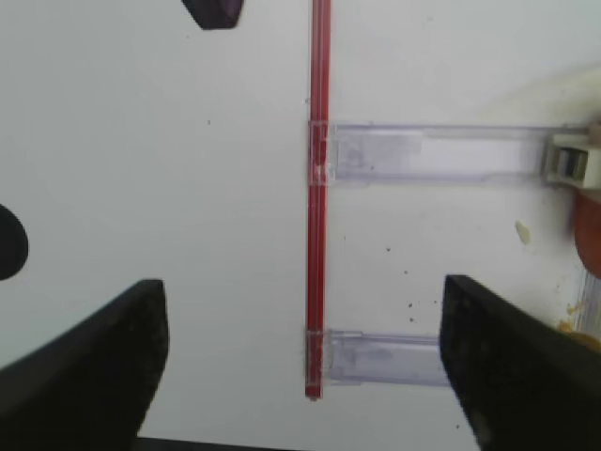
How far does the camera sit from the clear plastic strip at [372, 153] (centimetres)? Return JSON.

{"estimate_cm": 27.1}

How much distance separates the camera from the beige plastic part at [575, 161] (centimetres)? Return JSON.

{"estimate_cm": 23.0}

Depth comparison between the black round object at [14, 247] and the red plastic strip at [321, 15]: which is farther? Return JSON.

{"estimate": "black round object"}

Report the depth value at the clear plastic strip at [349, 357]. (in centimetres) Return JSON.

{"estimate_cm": 30.9}

